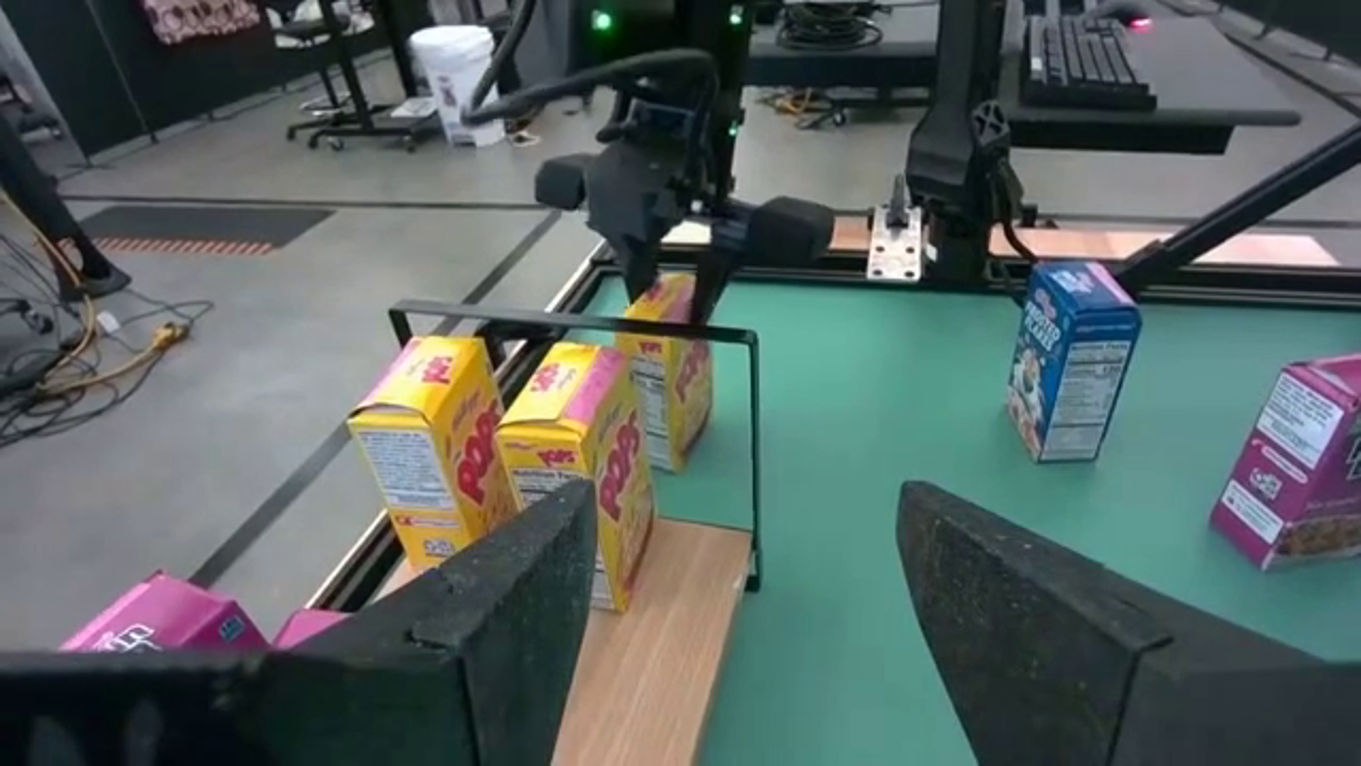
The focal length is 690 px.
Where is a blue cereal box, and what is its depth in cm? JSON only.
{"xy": [1079, 315], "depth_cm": 41.6}
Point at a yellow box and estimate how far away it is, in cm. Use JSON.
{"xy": [428, 415], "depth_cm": 30.8}
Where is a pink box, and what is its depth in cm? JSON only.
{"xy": [1287, 509], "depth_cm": 37.3}
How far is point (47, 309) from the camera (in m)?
2.710
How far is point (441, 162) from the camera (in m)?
3.897
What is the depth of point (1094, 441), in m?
0.466
